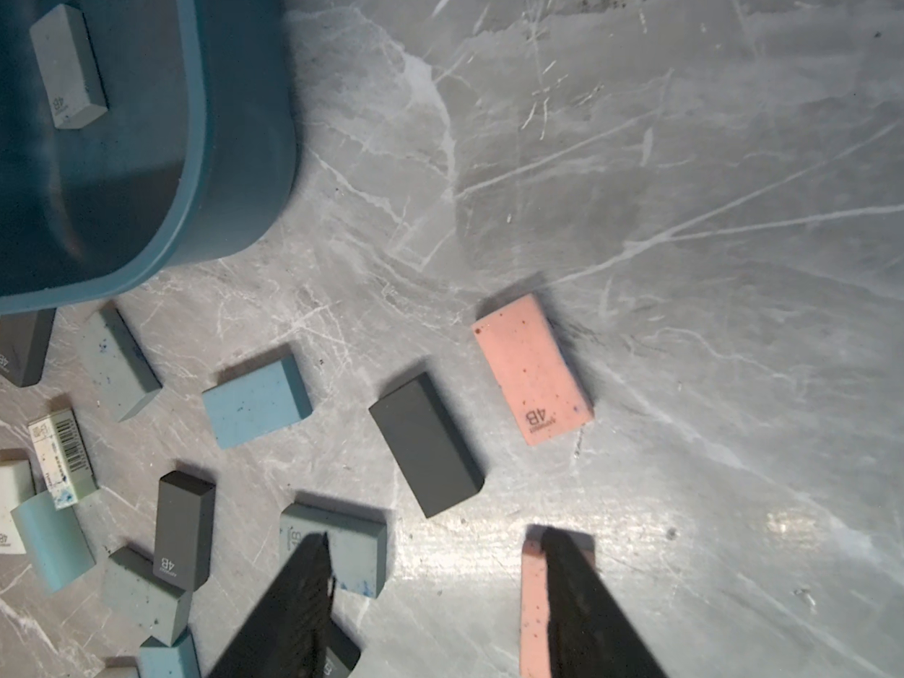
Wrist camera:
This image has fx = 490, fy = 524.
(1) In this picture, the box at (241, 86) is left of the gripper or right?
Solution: Easy: left.
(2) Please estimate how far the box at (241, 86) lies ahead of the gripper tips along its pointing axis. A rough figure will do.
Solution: Approx. 4 inches.
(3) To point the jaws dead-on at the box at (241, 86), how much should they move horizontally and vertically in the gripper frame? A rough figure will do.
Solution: You'd move 2 inches left and 3 inches up.
